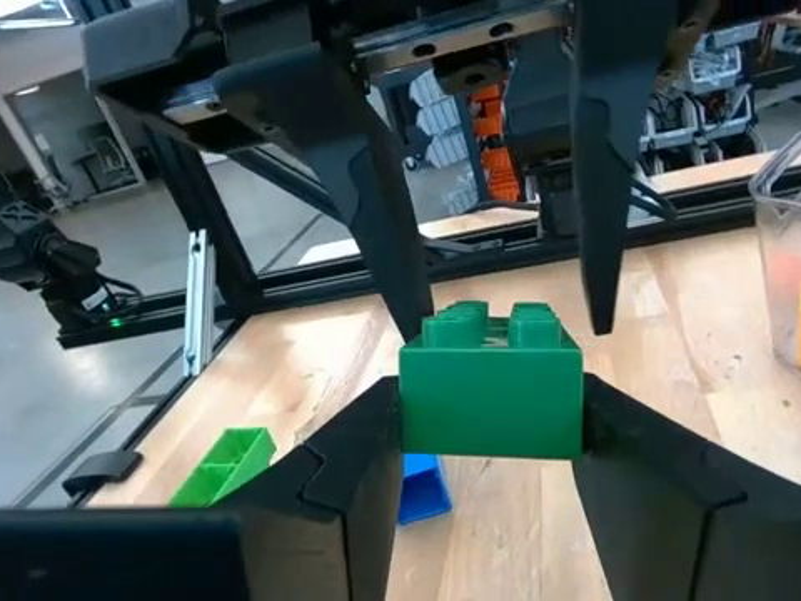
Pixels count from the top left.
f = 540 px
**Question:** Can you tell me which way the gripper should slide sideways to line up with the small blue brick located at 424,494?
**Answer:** left

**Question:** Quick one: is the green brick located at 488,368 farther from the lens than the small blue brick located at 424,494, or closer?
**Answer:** closer

